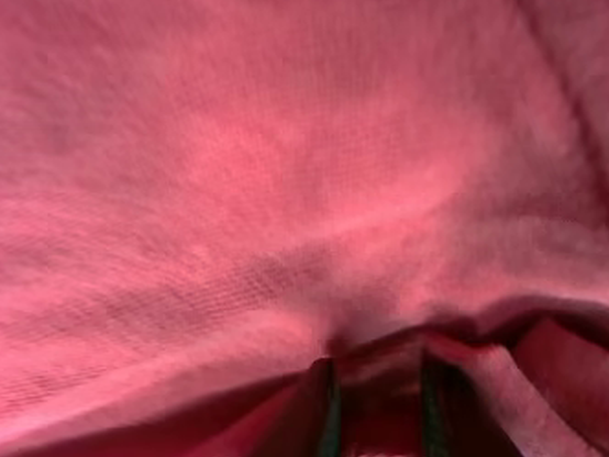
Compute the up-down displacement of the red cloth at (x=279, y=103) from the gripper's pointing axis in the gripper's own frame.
up: 5.1 centimeters
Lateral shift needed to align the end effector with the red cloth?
left: 1.2 centimeters
